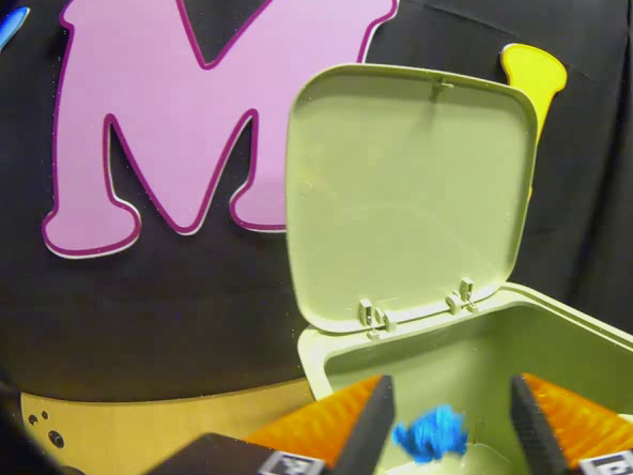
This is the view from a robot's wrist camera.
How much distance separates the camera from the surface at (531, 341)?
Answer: Approximately 22.7 centimetres.
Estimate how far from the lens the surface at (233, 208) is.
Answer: Somewhere near 32.2 centimetres.
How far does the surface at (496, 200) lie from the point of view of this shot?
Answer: The depth is 23.4 centimetres.
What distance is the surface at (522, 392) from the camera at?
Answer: It's roughly 10.3 centimetres from the lens.
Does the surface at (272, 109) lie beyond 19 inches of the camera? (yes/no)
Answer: No
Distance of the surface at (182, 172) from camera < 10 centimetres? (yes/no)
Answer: No
